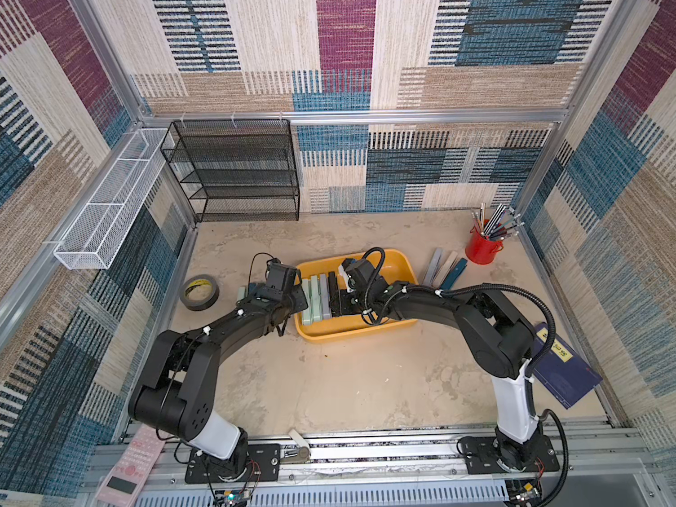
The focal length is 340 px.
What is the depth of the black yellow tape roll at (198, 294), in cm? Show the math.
Edges: (179, 294), (218, 294)
Physical size ≈ 11.6 cm
Size in pixels = 218 - 179 = 39 px
Distance from the camera = focal length * physical size / size in pixels = 340 * 11.6 / 39 = 101.1 cm
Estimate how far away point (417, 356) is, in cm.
90.2
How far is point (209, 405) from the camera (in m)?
0.476
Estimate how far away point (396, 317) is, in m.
0.720
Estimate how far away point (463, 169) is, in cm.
114.0
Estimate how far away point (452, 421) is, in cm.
80.8
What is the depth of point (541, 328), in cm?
93.0
